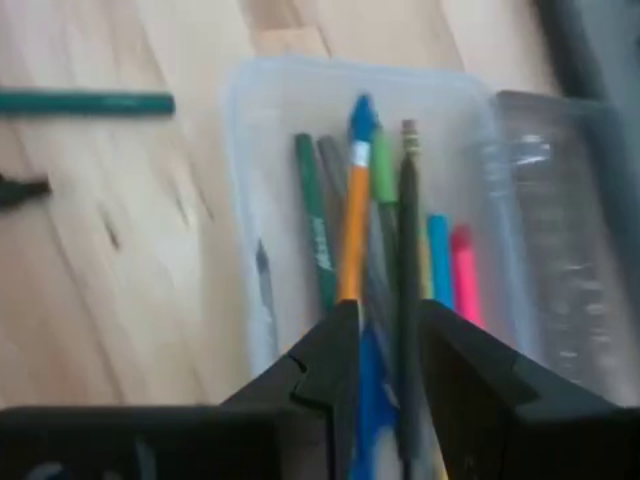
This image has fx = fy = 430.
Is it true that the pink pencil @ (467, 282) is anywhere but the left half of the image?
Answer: Yes.
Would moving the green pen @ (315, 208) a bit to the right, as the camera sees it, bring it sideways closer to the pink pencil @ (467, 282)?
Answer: Yes.
